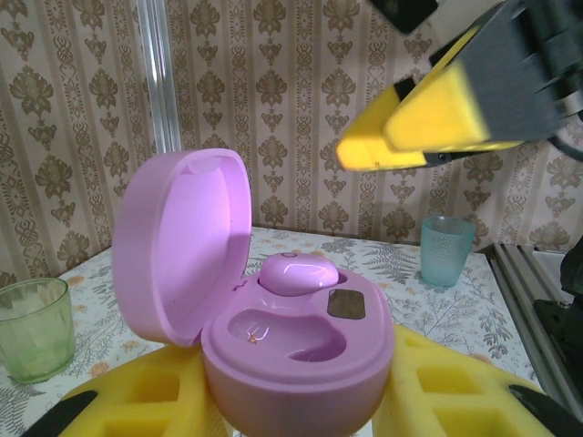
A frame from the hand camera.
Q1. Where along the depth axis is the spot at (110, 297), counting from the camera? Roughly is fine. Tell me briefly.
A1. 537 mm.

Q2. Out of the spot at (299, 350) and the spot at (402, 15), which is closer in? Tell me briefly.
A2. Going with the spot at (299, 350).

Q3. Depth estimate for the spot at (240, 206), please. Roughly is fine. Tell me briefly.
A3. Somewhere near 106 mm.

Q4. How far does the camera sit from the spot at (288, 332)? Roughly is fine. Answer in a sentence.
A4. The spot at (288, 332) sits about 75 mm away.

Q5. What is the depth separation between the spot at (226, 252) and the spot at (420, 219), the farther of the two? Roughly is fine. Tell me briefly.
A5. Roughly 631 mm.

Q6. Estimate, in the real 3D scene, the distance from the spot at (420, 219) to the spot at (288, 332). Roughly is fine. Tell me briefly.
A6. About 711 mm, straight-line.

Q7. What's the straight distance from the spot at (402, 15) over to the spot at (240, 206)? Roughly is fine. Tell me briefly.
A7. Roughly 177 mm.

